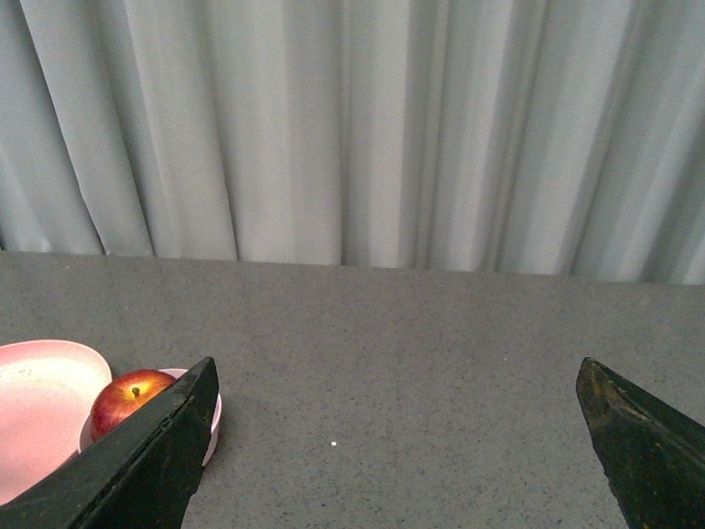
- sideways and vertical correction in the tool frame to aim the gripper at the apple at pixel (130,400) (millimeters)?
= 186 left; 194 down
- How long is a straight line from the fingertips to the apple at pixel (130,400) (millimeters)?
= 319
